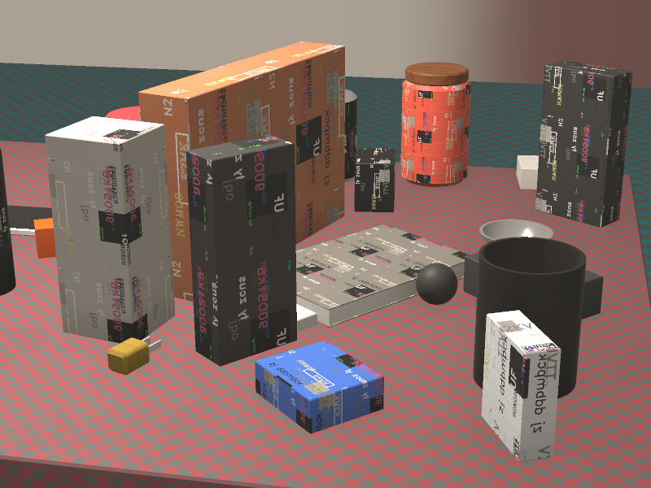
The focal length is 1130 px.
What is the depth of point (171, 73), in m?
5.724
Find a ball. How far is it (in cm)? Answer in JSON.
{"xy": [436, 284], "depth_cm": 105.0}
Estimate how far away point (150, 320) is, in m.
1.010
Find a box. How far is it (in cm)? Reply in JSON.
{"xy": [583, 141], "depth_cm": 126.4}
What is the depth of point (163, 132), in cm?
98.6
